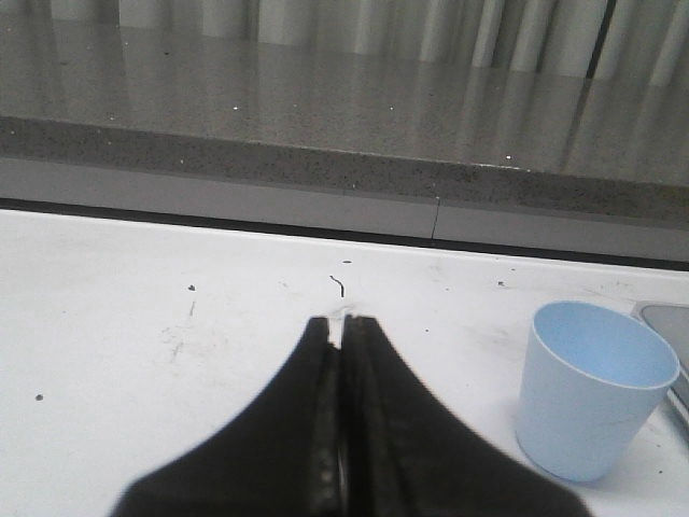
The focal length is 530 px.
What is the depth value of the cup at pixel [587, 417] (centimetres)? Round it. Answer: Roughly 28 cm
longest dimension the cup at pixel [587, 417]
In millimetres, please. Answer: Roughly 103 mm
